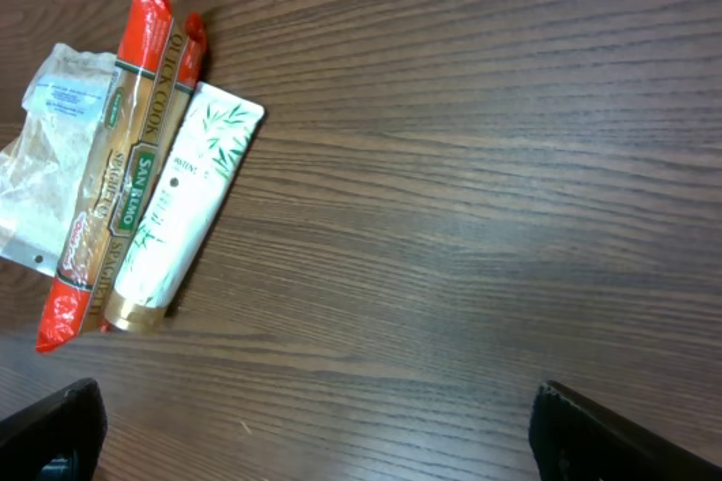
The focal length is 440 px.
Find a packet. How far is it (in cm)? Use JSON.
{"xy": [162, 48], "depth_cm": 33.1}
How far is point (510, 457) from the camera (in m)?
0.285
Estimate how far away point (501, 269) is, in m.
0.284
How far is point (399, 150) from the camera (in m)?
0.311
